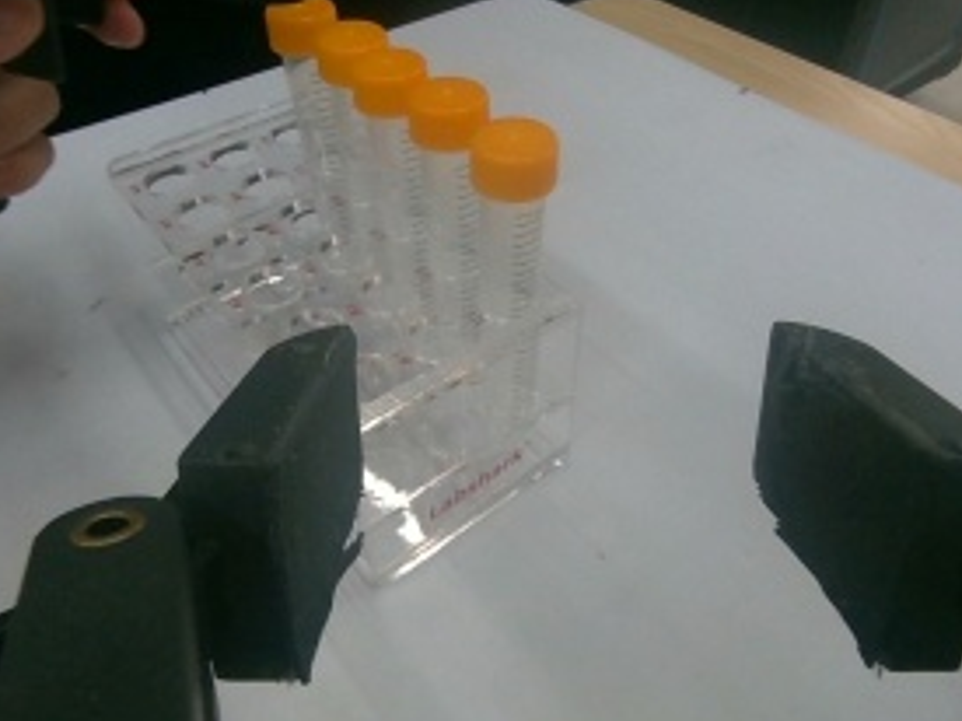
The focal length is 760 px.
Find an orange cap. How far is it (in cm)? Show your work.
Location: (515, 145)
Edge pixels: (474, 161), (557, 161)
Span in the image = 557 - 474 = 83 px
True span ~ 1.9 cm
Depth = focal length * true span / span in the image = 760 * 1.9 / 83 = 17.4 cm
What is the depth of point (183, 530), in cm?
7.1
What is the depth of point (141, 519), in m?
0.07
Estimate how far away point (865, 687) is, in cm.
21.0
